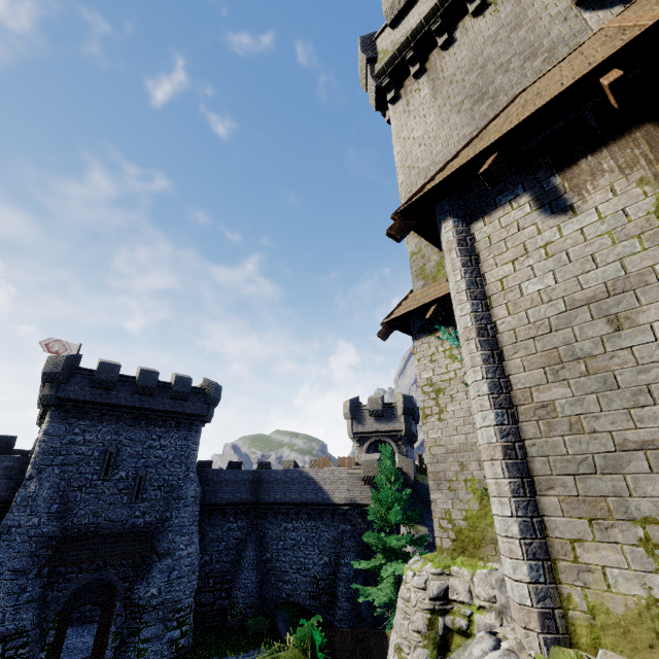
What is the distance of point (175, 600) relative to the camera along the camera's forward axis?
21062 millimetres

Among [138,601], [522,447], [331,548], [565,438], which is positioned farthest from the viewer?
[331,548]

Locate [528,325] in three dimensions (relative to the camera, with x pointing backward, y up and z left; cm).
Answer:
(-407, 4, -246)

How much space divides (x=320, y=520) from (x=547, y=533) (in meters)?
26.2

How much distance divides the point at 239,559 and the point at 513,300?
30.5 meters

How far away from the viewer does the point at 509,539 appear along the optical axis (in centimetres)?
346

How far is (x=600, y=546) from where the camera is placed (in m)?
3.05

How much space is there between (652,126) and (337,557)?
2877cm

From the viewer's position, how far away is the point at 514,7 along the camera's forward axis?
972 cm

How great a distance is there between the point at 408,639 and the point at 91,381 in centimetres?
2426

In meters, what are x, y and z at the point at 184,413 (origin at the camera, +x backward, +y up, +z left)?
(-25.70, -6.55, 11.29)

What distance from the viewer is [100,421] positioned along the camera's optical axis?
22.3m

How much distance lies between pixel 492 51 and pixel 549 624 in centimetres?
1334

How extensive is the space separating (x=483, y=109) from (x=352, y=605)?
2792 cm

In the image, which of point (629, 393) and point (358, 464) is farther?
point (358, 464)

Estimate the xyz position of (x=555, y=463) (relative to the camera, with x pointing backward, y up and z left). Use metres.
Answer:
(-3.48, -1.42, -2.39)

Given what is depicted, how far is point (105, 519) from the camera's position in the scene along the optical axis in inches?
826

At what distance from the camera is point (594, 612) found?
2963 mm

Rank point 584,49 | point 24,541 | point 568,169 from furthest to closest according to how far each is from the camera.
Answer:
point 24,541 → point 584,49 → point 568,169

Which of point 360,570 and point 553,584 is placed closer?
point 553,584

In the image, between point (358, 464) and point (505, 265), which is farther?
point (358, 464)

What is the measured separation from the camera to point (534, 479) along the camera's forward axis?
3586mm

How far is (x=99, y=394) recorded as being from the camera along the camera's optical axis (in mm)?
22562
